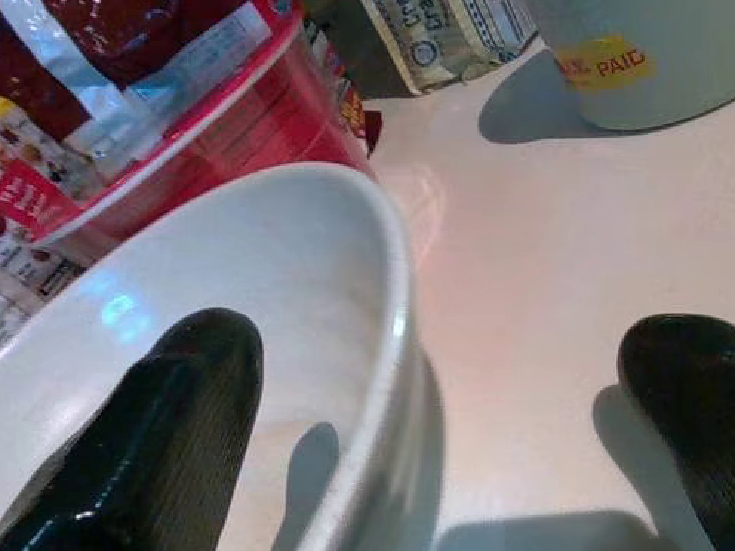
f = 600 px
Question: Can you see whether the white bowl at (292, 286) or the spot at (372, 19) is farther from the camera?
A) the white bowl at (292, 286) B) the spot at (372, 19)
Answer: B) the spot at (372, 19)

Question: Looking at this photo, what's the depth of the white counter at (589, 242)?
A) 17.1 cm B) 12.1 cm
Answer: A) 17.1 cm

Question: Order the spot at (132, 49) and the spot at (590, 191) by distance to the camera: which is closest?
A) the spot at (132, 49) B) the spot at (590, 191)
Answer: B) the spot at (590, 191)

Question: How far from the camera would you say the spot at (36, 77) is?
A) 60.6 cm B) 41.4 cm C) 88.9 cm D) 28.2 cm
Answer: D) 28.2 cm

